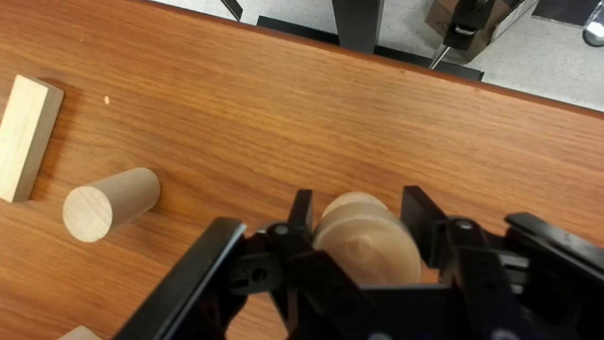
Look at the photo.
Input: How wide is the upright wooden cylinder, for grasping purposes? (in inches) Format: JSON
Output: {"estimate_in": 1.2}
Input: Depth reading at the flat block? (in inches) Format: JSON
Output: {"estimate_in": 10.1}
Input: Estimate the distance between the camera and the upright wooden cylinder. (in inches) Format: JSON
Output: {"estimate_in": 7.7}
